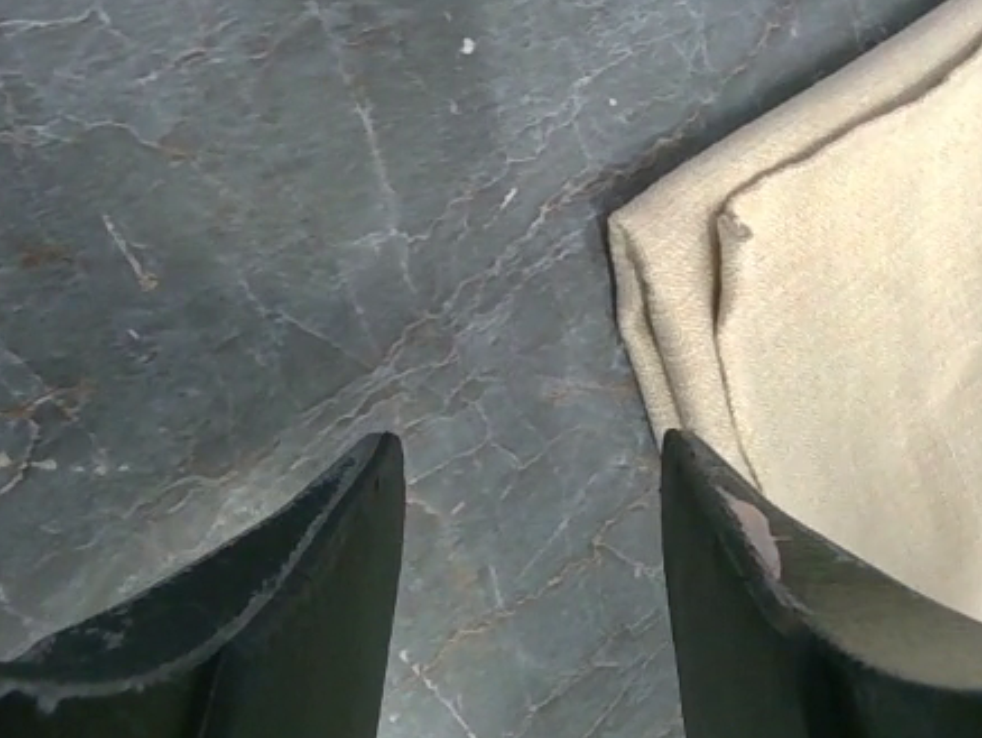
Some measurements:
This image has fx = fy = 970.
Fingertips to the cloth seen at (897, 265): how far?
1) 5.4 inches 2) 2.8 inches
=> 1
